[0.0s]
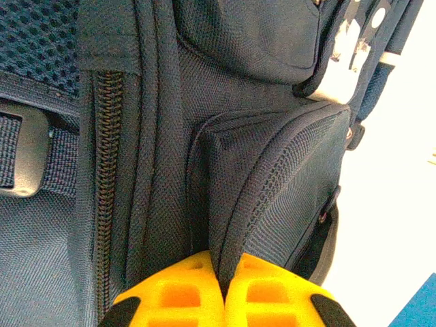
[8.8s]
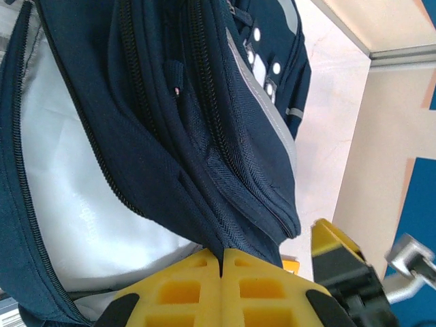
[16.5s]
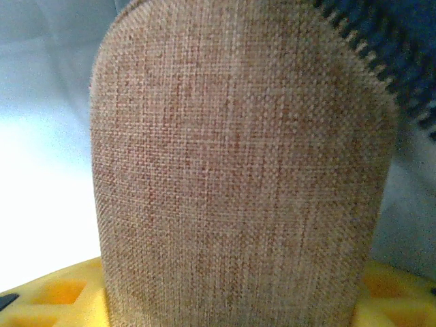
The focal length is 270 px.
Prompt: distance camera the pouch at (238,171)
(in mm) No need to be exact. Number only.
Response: 57

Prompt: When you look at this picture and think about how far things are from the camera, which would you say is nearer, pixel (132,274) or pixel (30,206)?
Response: pixel (132,274)

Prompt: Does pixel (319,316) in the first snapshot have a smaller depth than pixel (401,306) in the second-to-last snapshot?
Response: yes

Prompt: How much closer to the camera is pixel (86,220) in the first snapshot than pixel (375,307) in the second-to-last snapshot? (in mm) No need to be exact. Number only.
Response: 188

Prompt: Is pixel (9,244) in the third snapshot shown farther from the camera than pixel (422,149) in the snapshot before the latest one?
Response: no

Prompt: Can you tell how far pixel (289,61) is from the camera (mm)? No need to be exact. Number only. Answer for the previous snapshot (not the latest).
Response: 386

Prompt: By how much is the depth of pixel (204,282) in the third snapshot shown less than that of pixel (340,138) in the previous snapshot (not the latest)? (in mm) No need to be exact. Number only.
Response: 575

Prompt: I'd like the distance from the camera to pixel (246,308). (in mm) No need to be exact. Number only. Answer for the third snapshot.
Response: 61

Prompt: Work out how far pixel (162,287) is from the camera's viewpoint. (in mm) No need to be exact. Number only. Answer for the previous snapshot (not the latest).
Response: 68

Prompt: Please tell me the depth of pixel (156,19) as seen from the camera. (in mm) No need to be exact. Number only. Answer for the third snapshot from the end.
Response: 75

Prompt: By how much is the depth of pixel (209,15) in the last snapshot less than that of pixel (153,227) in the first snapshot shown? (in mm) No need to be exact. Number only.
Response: 34

